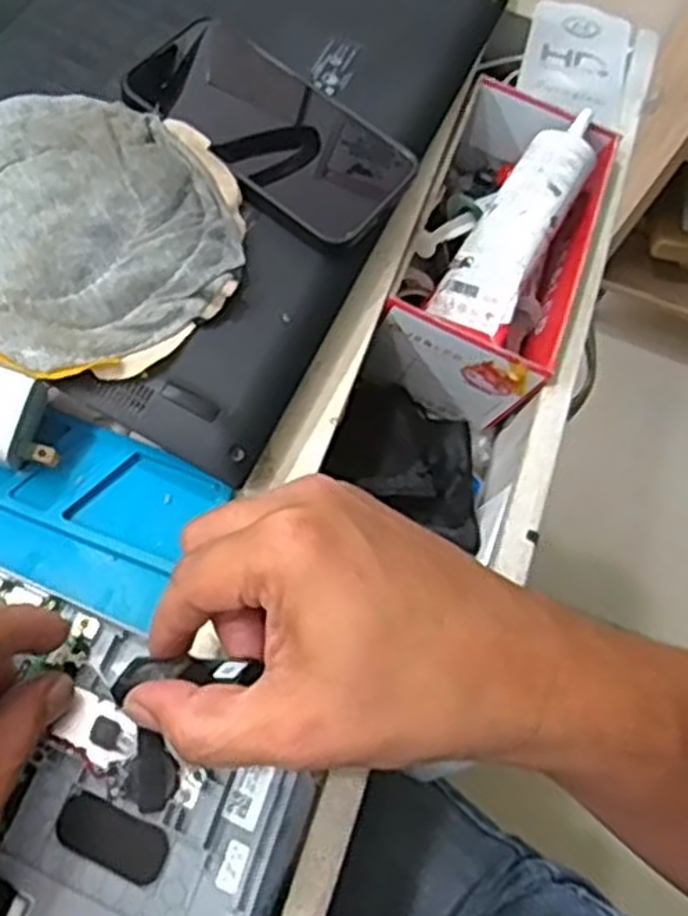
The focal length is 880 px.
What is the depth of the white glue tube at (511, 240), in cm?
48.9
